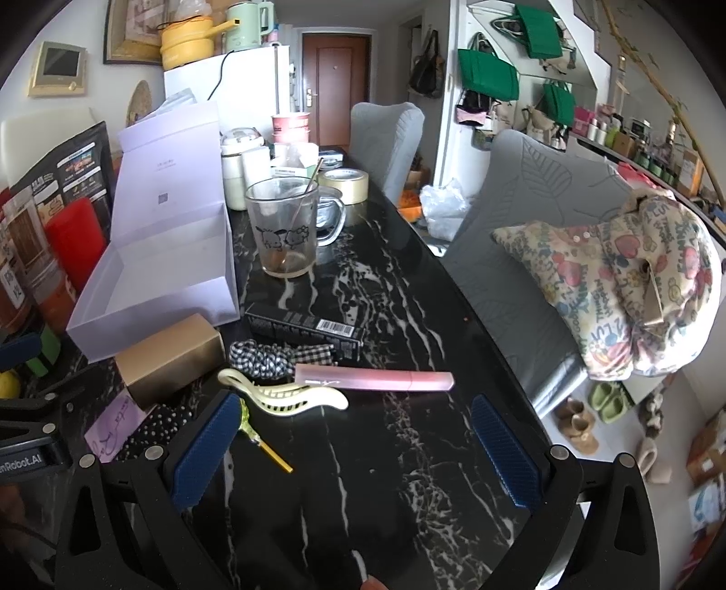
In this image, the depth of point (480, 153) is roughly 1731 mm.
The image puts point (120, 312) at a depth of 213 mm.
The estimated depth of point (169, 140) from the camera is 385 mm.
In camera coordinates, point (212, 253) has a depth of 380 mm.
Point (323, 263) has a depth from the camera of 366 mm.
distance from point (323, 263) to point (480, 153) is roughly 2021 mm
